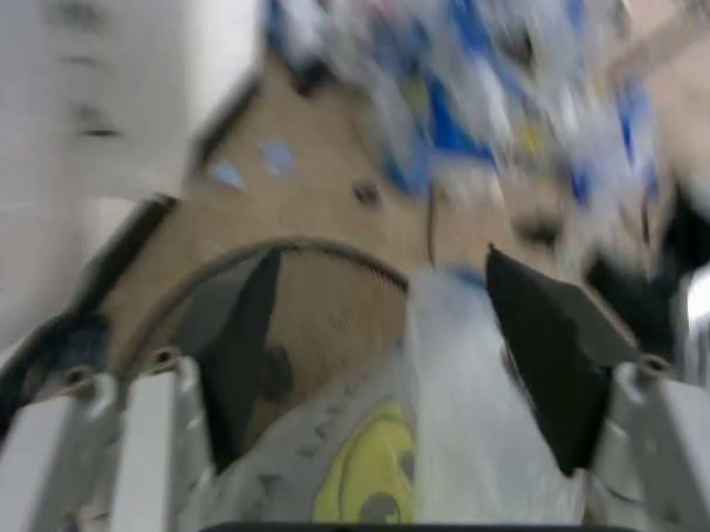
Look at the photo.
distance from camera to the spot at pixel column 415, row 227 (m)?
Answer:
About 0.736 m.
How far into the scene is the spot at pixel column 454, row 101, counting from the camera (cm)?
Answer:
About 67.4 cm.
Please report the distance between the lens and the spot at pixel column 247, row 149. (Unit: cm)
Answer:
About 68.7 cm.
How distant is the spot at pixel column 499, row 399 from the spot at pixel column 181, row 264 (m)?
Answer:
About 0.476 m.
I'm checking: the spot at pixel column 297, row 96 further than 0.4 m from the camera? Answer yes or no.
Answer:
Yes.
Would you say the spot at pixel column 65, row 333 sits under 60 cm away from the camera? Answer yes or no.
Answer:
Yes.
